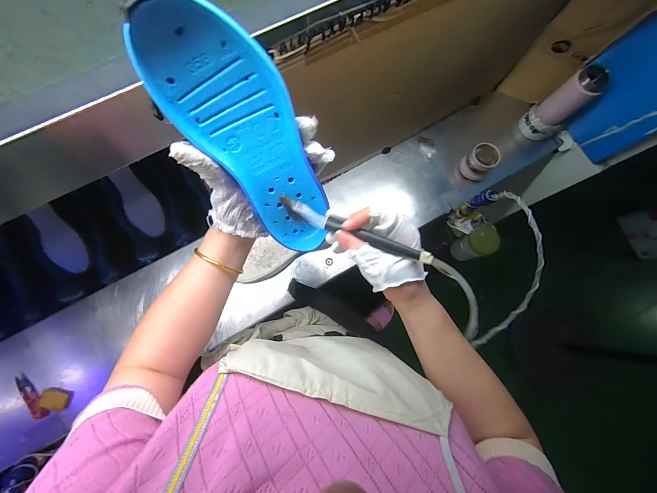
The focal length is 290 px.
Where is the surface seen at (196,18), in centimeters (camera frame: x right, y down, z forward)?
(-8.8, -15.3, 19.2)

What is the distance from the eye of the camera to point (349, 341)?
33.9cm

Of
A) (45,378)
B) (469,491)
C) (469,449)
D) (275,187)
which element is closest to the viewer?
(469,491)

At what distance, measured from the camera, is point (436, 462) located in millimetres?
209

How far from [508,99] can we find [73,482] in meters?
1.047

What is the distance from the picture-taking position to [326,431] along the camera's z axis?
22.1 centimetres

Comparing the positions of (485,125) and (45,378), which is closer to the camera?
(45,378)

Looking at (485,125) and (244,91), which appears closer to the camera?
(244,91)

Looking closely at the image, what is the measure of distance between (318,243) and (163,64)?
20.9 cm

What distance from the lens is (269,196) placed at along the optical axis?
0.300 metres

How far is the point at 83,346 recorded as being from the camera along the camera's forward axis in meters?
0.639

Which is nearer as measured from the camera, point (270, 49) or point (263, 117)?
point (263, 117)

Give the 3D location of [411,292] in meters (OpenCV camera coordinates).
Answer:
(0.085, 0.046, 0.293)

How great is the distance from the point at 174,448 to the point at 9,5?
18.01 inches

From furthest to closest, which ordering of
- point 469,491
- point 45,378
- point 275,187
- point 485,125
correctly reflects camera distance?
point 485,125 > point 45,378 > point 275,187 > point 469,491

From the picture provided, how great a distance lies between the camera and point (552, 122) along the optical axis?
0.706 meters

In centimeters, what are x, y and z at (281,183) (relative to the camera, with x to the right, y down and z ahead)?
(-4.8, -6.5, 29.5)

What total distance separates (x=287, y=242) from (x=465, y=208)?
0.507m

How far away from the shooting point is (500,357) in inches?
64.16

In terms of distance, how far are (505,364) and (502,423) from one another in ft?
5.262

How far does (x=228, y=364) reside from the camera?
0.264 metres

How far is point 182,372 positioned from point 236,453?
0.518ft

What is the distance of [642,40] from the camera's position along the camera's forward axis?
1.812 ft
